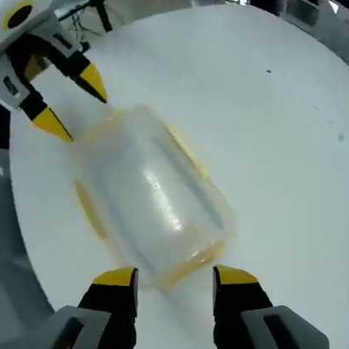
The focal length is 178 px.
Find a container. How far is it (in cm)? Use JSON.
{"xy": [150, 197], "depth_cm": 22.5}
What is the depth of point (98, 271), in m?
0.198
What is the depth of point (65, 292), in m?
0.188
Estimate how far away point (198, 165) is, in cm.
23.4
